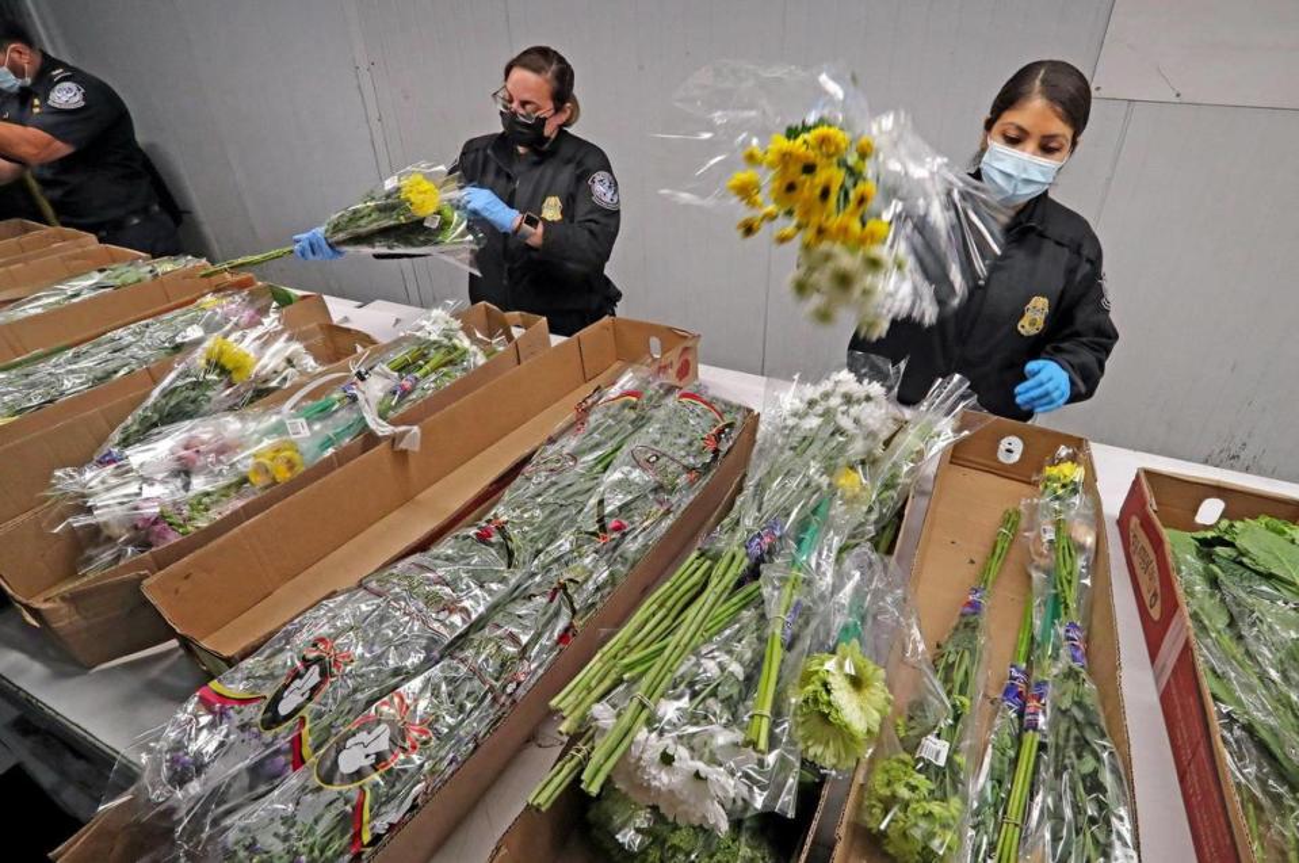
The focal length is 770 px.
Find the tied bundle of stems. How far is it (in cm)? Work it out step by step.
Position in the image: (938, 740)
Edges: (900, 859), (1008, 510)
Size in pixels = √((1008 − 900)² + (859 − 510)²) = 365 px
True size ≈ 36.1 cm
Distance from the camera = focal length × true size ÷ size in pixels = 770 × 36.1 ÷ 365 = 76.2 cm
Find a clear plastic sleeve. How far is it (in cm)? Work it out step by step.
Position in the image: (255, 446)
Edges: (72, 527), (474, 344)
Size in pixels = √((474 − 72)² + (527 − 344)²) = 442 px
True size ≈ 64.6 cm
Distance from the camera = focal length × true size ÷ size in pixels = 770 × 64.6 ÷ 442 = 112.5 cm
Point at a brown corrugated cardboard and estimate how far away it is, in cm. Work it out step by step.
Position in the image: (392, 497)
Edges: (176, 627), (664, 327)
Size in pixels = √((664 − 176)² + (627 − 327)²) = 573 px
True size ≈ 84.5 cm
Distance from the camera = focal length × true size ÷ size in pixels = 770 × 84.5 ÷ 573 = 113.6 cm
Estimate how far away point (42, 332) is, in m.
1.537
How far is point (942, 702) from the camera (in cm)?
80.4
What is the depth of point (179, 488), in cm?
107.7
